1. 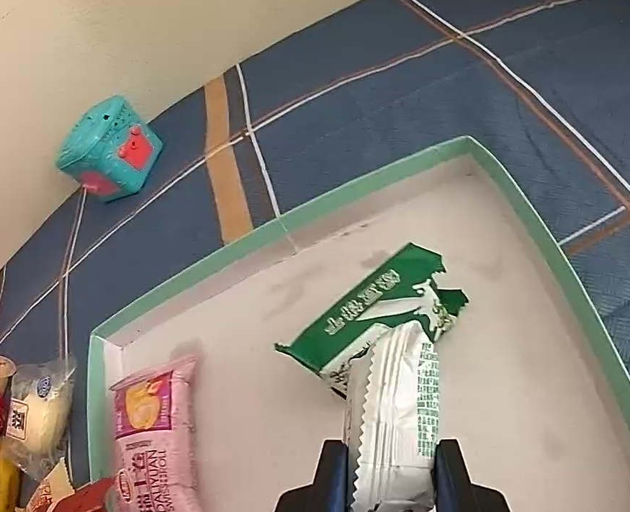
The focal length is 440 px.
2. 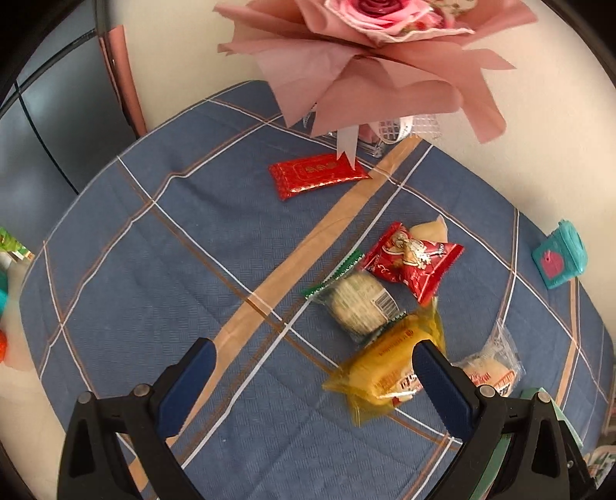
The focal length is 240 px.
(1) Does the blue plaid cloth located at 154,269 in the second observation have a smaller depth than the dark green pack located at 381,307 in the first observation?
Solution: No.
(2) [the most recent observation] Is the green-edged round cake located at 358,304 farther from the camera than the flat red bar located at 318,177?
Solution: No.
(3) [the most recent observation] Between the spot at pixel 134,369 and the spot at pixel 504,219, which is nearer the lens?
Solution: The spot at pixel 134,369.
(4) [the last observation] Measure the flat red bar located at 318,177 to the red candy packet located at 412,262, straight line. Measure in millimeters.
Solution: 150 millimeters.
